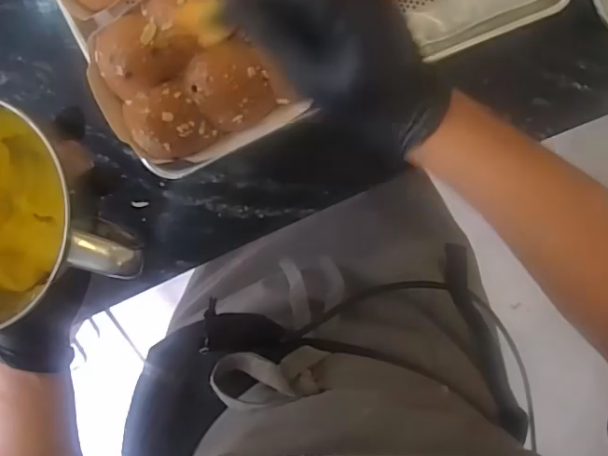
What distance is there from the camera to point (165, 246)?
52.1cm

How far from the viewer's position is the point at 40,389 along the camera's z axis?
1.201 feet

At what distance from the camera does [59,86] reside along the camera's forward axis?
18.37 inches

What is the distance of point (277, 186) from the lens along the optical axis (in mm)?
501

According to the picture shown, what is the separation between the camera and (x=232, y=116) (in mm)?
427

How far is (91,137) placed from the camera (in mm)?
477

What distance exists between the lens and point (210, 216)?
0.514m

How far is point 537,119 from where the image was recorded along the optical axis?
1.612ft

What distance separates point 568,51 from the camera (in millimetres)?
471
